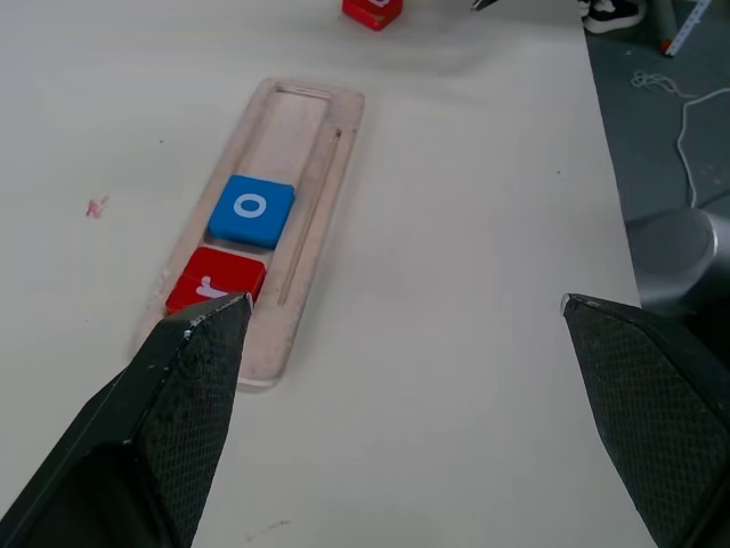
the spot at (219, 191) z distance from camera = 20.2 cm
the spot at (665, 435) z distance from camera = 6.8 cm
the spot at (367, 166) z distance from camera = 21.9 cm
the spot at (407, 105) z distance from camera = 24.3 cm
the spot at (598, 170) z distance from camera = 23.3 cm
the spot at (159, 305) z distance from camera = 17.3 cm
